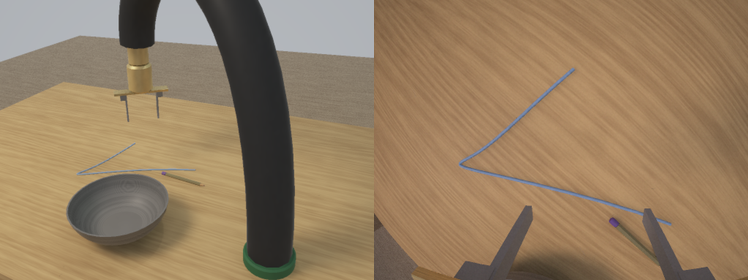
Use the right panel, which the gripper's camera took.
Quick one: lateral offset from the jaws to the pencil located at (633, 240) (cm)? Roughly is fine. 6 centimeters to the right
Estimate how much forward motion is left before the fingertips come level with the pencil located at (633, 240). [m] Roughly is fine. ~0.11 meters
